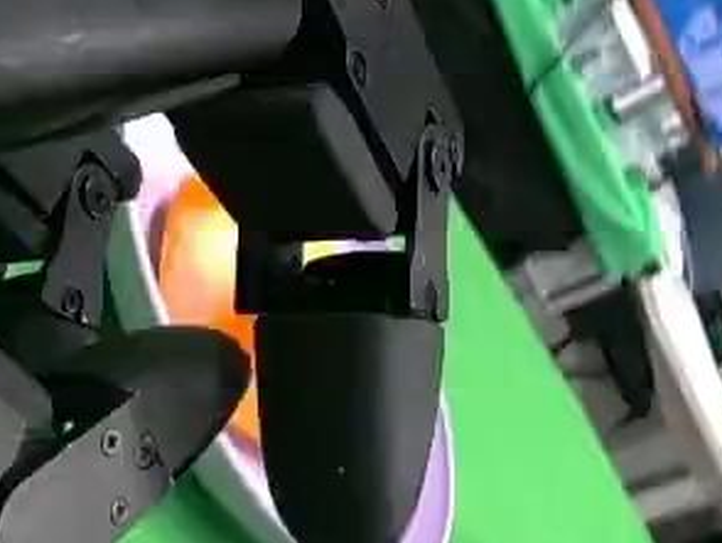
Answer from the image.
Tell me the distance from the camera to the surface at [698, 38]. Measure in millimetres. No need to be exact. Around 1108 mm
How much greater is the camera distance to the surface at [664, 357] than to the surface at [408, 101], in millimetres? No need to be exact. Around 1119 mm
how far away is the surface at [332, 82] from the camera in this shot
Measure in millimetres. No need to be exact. Around 122 mm
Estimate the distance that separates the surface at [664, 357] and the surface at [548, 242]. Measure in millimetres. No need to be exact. Around 269 mm
